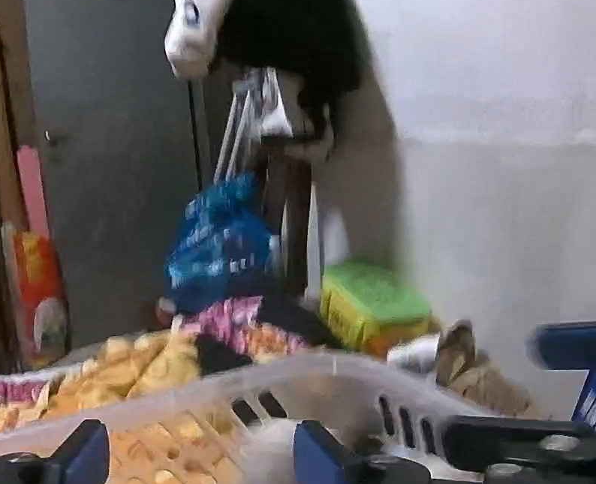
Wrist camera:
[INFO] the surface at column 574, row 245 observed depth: 0.81 meters.
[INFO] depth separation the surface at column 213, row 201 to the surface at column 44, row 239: 0.60 meters.
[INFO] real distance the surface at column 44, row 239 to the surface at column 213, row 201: 1.03 meters.
